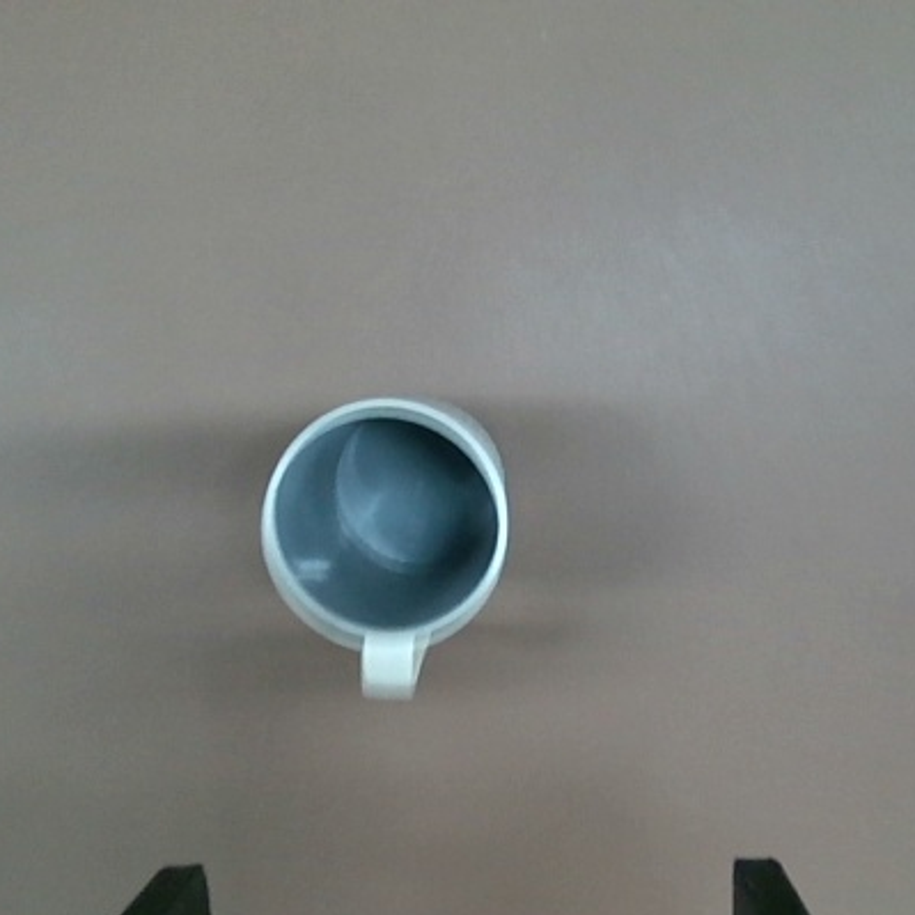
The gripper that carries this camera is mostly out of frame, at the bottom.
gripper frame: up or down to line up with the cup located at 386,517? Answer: Up
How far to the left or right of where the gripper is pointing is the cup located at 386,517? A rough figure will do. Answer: 5 cm to the left
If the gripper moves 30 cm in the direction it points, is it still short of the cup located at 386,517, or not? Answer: No
